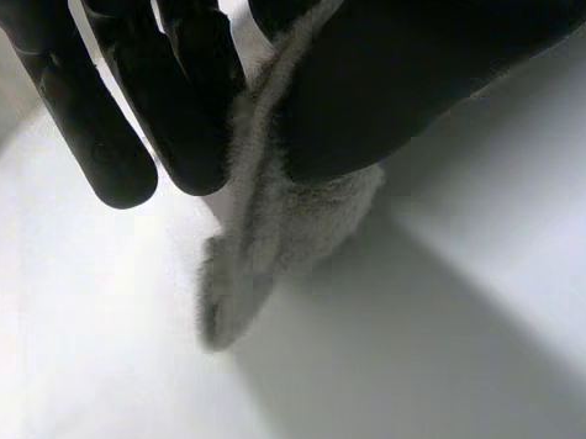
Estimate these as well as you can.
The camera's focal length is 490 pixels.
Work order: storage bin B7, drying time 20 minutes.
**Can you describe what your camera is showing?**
A black robotic hand is holding a soft grey cloth over a smooth white surface, with shadows falling across it.

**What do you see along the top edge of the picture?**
Those are the black fingers of a robotic hand, most likely your own.

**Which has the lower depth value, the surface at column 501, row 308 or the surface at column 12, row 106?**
surface at column 501, row 308

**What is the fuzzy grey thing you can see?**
It looks like a piece of soft cloth, such as a towel.

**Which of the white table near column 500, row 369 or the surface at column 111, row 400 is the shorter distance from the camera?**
white table near column 500, row 369

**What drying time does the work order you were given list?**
The work order lists a drying time of 20 minutes.

